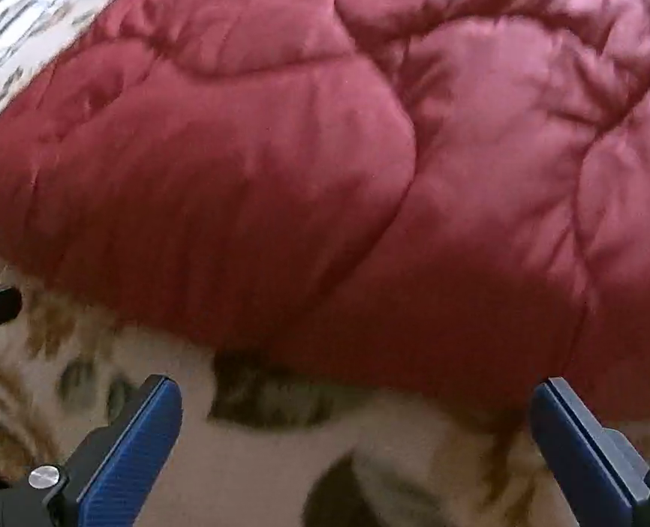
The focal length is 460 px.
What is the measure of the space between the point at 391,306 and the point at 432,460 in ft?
0.250

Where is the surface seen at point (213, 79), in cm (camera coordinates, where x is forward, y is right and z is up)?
(20.2, -5.4, 8.7)

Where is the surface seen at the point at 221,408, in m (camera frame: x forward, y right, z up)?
(0.212, -0.050, -0.070)

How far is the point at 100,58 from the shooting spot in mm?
274

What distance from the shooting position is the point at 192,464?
0.200m

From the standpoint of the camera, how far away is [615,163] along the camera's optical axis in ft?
0.495

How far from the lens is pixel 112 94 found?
0.246 metres

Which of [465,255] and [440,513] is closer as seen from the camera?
[465,255]

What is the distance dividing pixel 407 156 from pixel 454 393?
86 millimetres

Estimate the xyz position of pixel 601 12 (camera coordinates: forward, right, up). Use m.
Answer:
(0.191, 0.149, 0.137)

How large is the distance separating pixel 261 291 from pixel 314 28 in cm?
13.1

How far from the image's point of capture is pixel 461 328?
0.466ft

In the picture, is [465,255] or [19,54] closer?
[465,255]

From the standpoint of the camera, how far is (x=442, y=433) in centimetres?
18.0

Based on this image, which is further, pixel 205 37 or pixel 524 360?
pixel 205 37

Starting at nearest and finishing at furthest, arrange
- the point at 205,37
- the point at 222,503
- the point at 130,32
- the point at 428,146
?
the point at 428,146 → the point at 222,503 → the point at 205,37 → the point at 130,32

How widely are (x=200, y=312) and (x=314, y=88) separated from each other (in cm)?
10.3

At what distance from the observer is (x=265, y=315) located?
6.70 inches

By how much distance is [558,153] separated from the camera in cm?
15.3

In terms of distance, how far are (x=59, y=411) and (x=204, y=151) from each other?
0.185 m

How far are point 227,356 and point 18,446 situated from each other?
0.176 meters

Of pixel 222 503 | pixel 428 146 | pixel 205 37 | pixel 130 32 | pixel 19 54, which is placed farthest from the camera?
pixel 19 54

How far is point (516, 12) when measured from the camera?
19.2 cm
